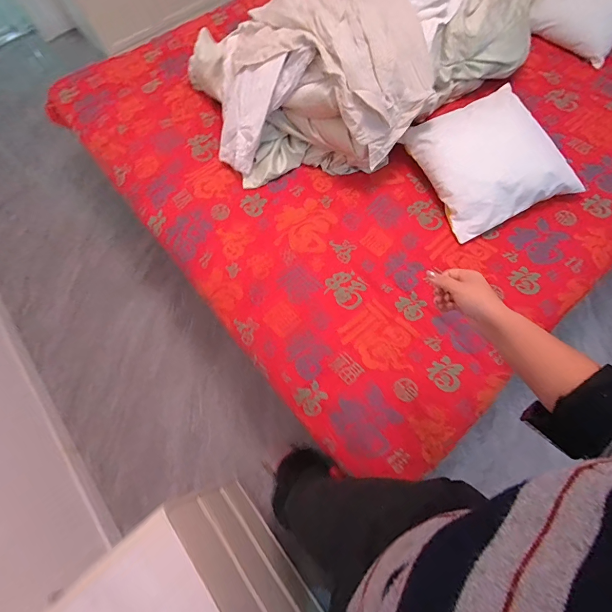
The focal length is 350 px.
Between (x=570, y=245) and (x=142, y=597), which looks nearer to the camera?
(x=142, y=597)

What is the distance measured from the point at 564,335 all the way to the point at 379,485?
1.313m

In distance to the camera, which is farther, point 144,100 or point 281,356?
point 144,100

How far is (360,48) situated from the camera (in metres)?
0.847

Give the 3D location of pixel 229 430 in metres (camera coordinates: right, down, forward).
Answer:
(-0.297, 0.483, 1.420)

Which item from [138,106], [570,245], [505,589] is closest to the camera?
[505,589]

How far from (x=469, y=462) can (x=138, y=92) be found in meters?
1.838

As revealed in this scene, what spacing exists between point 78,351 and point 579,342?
2148 millimetres

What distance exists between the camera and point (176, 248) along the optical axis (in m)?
1.060

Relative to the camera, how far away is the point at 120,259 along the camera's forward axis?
1674mm

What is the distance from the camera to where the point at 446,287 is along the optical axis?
1.625 feet

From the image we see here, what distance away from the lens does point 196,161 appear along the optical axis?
1168 mm

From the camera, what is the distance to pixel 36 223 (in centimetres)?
178.8

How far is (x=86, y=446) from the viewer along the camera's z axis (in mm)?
1372

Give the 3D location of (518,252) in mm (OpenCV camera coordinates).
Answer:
(606, -153, 943)

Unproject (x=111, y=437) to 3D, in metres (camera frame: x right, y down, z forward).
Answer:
(-0.738, 0.494, 1.408)

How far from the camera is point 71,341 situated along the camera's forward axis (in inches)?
60.70

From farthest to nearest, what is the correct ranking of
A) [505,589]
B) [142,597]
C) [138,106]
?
[138,106]
[142,597]
[505,589]

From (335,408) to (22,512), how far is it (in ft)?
3.279

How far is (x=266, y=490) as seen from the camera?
4.183 ft

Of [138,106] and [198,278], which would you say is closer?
[198,278]

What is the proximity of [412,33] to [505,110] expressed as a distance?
1.198 ft

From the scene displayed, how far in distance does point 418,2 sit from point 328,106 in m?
0.518
